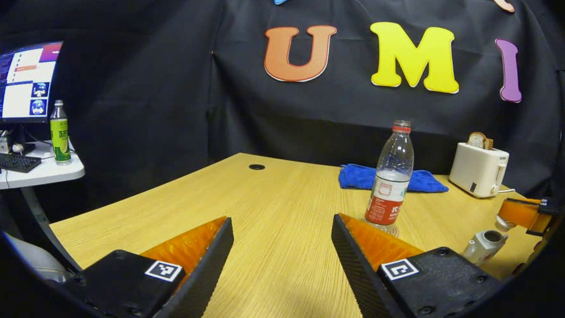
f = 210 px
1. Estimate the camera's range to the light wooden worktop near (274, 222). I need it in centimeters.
33.3 cm
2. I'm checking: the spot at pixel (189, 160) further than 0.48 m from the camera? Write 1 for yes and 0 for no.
1
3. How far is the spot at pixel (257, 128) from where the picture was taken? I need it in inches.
30.6 in
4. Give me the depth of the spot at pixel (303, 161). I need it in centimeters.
73.6 cm
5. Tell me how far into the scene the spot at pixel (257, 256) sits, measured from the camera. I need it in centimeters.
24.4 cm
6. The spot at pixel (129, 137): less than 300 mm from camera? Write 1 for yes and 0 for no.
0
